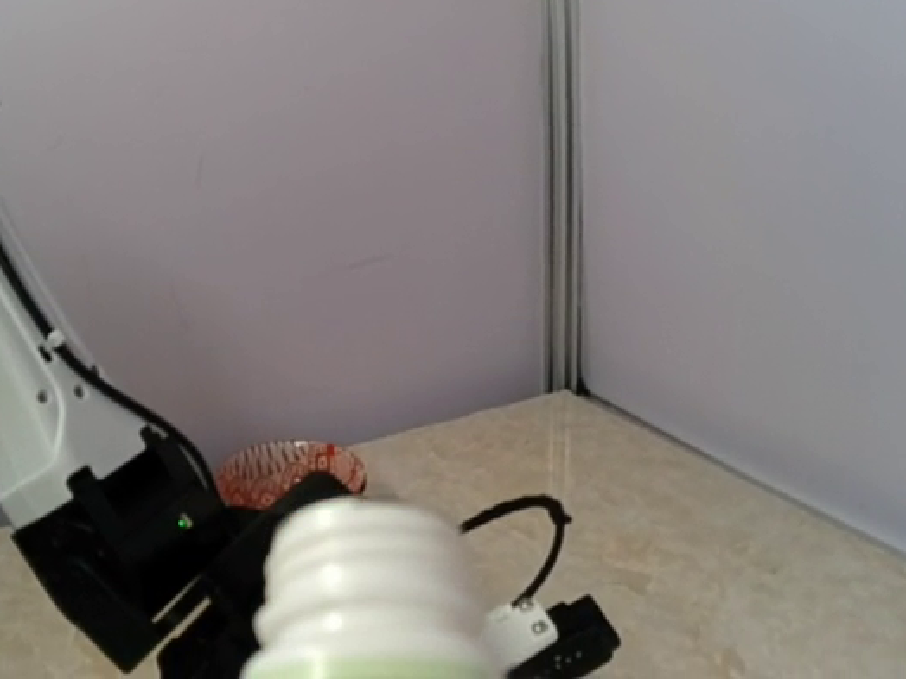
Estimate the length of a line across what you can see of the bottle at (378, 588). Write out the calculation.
True span ≈ 2.2 cm
Edges: (267, 588), (474, 588)
Span in pixels = 474 - 267 = 207 px
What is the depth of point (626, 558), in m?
0.659
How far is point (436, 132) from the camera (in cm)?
92.2
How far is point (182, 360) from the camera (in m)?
0.849
